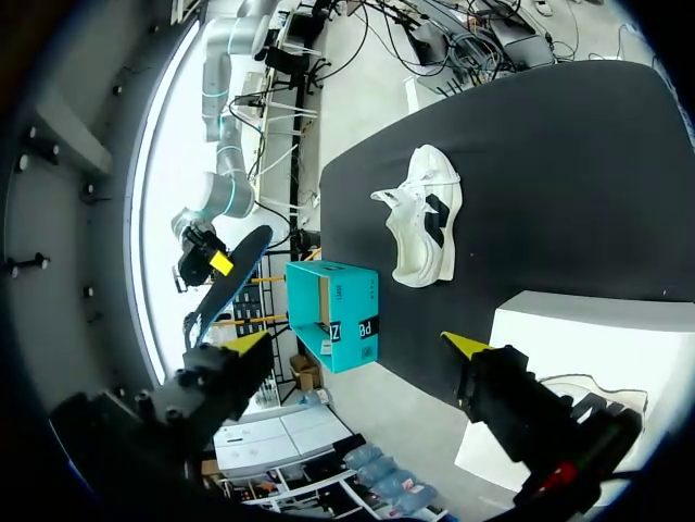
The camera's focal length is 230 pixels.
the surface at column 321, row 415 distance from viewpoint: 275 cm
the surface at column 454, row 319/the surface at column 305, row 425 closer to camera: The surface at column 454, row 319
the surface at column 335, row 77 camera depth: 238 cm
